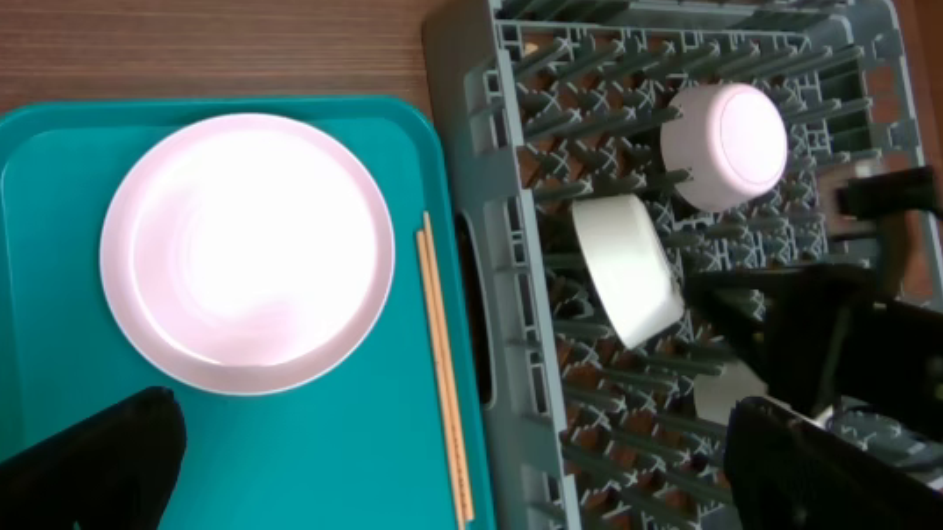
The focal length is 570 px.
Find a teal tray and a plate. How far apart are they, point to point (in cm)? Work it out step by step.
Teal tray: pixel (320, 457), depth ≈ 39.9 cm
Plate: pixel (246, 239), depth ≈ 39.2 cm
Gap in the image plane ≈ 16.1 cm
Depth gap = 39.9 − 39.2 = 0.7 cm
Straight-line distance = √(gap in the image plane² + depth gap²) = √(16.1² + 0.7²) = 16.1 cm
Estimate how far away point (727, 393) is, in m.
0.480
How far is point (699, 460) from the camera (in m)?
0.516
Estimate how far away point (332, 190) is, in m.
0.418
